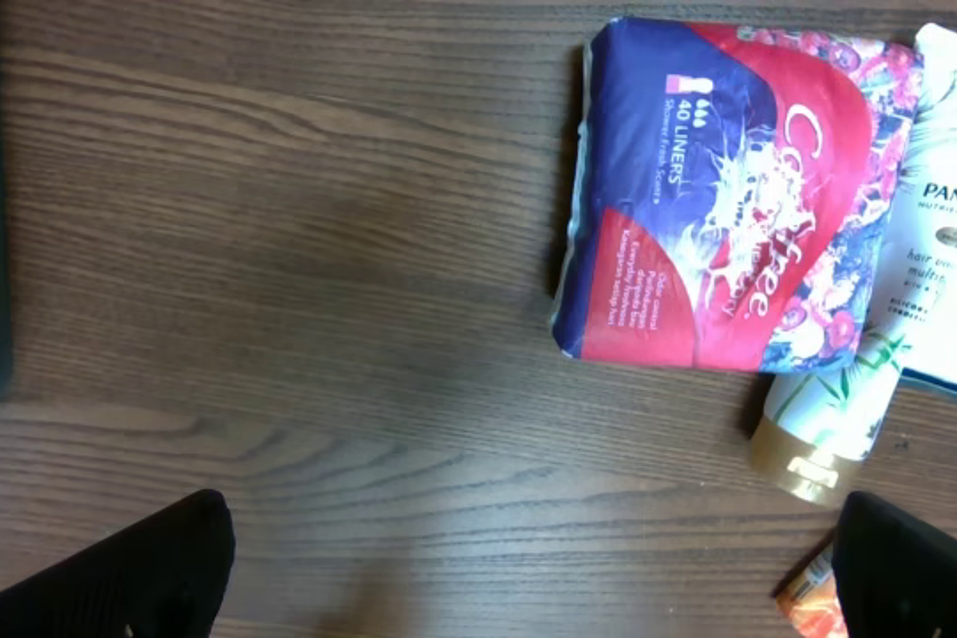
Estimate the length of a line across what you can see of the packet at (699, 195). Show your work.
Physical span ≈ 12.0 cm
Edge pixels: (576, 180), (887, 218)
Apparent span = √((887 − 576)² + (218 − 180)²) = 313 px
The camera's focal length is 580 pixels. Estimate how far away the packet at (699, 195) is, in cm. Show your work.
Distance = focal length × physical span ÷ apparent span = 580 × 12.0 ÷ 313 = 22.2 cm
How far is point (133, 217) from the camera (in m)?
0.265
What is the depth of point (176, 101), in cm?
25.3
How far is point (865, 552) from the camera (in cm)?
8.0
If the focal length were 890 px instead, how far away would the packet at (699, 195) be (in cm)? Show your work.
Distance = focal length × physical span ÷ apparent span = 890 × 12.0 ÷ 313 = 34.1 cm
